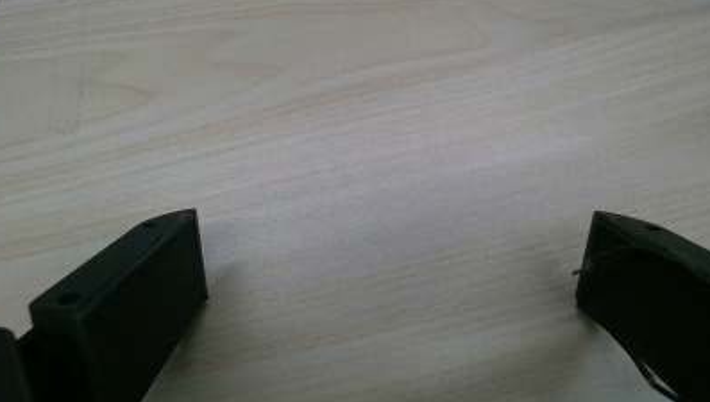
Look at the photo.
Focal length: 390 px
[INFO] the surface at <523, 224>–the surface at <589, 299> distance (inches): 1
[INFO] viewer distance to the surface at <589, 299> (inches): 4
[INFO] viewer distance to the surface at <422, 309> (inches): 4
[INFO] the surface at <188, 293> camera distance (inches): 3
